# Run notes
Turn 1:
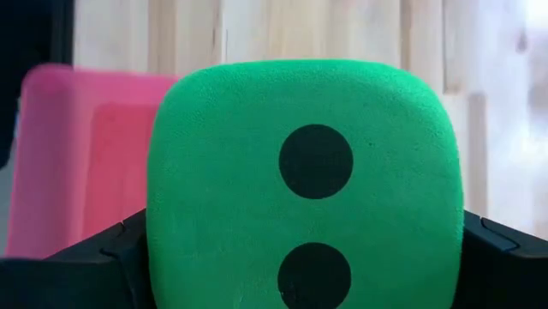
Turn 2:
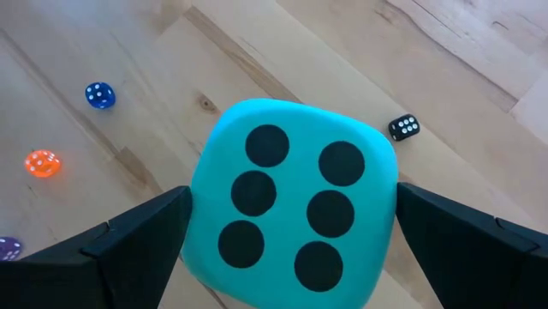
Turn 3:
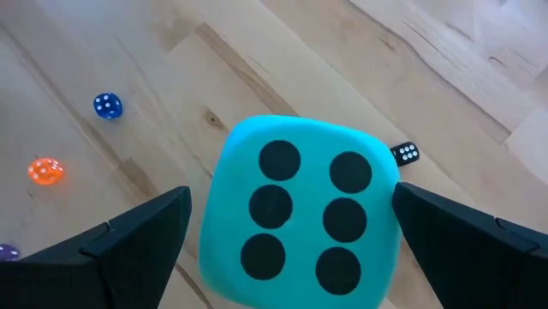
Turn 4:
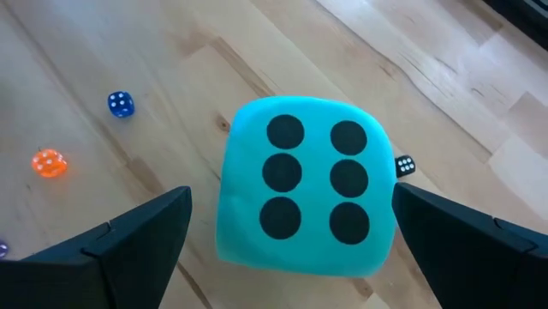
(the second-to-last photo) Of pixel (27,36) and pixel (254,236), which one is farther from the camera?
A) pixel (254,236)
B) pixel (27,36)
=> B
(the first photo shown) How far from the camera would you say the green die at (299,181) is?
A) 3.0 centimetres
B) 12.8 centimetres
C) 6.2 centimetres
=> C
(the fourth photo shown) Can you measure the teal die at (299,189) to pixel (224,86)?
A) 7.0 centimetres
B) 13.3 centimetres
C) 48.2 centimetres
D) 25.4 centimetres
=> B
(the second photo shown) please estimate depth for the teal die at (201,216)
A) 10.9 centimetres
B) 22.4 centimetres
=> A
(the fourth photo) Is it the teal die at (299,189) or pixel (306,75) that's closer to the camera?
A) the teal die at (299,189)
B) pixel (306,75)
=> A
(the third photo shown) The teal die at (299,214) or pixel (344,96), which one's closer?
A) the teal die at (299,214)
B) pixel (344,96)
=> A
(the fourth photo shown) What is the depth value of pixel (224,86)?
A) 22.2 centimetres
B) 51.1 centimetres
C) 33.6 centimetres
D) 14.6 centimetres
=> A
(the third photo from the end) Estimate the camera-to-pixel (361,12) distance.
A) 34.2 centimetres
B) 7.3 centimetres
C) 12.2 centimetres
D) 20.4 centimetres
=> D
